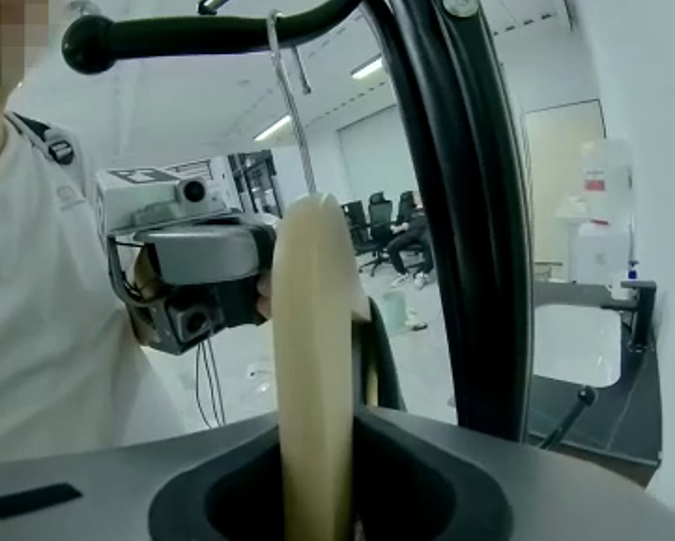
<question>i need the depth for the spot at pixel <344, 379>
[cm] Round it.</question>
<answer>9</answer>
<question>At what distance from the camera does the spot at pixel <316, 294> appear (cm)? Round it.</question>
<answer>8</answer>
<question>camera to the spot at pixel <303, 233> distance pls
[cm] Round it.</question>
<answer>9</answer>
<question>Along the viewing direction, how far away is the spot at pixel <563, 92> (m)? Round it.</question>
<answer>2.54</answer>
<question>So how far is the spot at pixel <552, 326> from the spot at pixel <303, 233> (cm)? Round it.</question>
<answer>107</answer>
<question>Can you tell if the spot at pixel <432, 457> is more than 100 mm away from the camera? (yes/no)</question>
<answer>no</answer>
